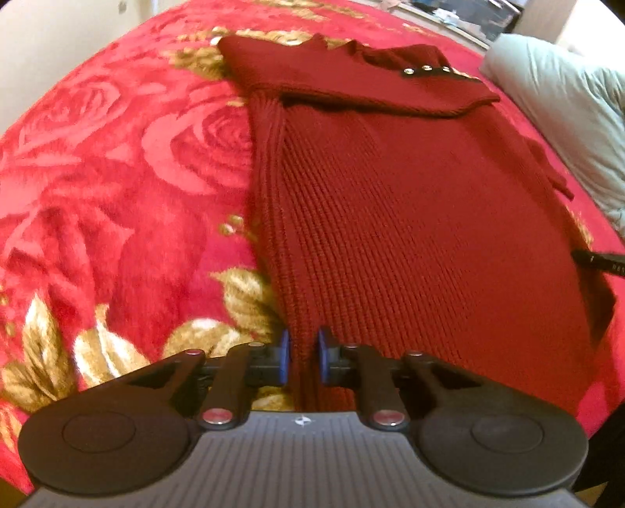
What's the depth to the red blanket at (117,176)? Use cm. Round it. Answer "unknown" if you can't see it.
23

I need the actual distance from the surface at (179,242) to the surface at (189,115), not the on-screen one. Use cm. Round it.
18

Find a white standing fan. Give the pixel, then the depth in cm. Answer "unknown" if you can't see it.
unknown

